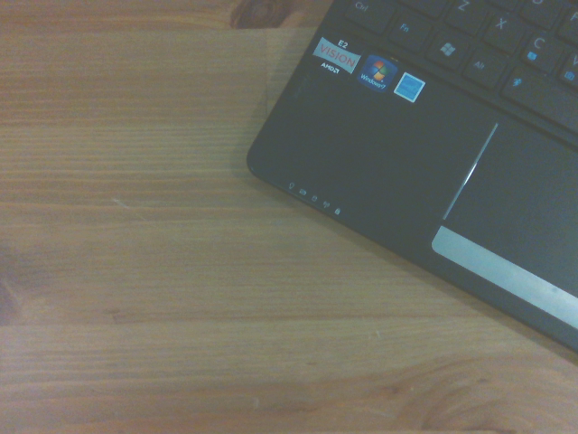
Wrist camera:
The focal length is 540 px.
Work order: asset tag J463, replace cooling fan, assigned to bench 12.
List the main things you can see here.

Laptop, keyboard keys, touchpad, stickers, wooden tabletop

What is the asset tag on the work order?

The asset tag is J463.

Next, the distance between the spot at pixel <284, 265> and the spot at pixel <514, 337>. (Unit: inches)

About 4.2 inches

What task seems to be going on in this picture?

No task is clearly under way; a laptop is just resting on a wooden surface.

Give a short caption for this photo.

Corner of a laptop on a wooden surface

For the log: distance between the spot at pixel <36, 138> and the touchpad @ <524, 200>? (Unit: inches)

About 8.9 inches

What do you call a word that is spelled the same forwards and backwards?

It is called a palindrome.

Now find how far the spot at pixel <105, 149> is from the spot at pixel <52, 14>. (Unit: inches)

About 3.0 inches

